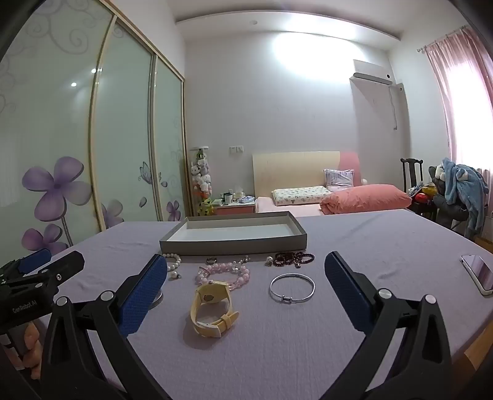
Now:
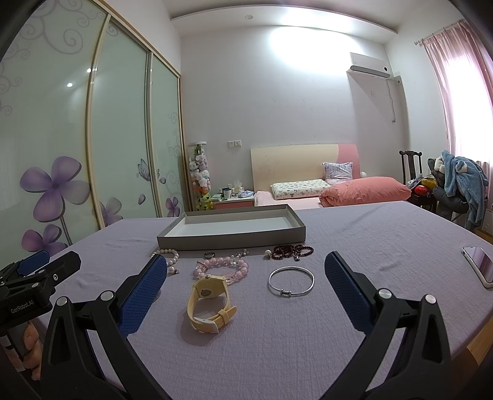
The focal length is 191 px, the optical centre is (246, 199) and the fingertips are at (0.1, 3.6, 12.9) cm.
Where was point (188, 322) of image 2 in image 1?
[191, 326]
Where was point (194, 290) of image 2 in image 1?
[197, 295]
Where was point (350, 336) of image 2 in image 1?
[348, 341]
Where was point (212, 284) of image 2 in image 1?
[215, 289]
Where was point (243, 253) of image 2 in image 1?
[245, 259]
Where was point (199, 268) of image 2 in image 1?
[201, 274]
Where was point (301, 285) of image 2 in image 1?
[301, 292]
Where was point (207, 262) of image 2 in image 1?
[210, 267]
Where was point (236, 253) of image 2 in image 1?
[238, 259]
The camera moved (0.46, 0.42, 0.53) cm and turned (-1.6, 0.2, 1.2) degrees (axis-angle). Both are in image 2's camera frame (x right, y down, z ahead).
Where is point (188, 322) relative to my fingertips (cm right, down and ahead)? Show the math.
Match in image 1: (191, 326)
Lens distortion: too large to triangulate
Estimated depth ≈ 18.9 cm
Right of the camera ≈ -7.0 cm
Down from the camera ≈ 15.0 cm
Offset = (right, down, depth) - fingertips = (-7.0, 15.0, 18.9) - (0.1, 3.6, 12.9) = (-7.1, 11.4, 6.0) cm
Between the fingers? no
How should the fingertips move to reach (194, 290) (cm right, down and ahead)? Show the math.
Match in image 1: (197, 295)
Lens distortion: too large to triangulate
Estimated depth ≈ 21.6 cm
Right of the camera ≈ -6.6 cm
Down from the camera ≈ 11.5 cm
Offset = (right, down, depth) - fingertips = (-6.6, 11.5, 21.6) - (0.1, 3.6, 12.9) = (-6.7, 7.9, 8.7) cm
Between the fingers? no
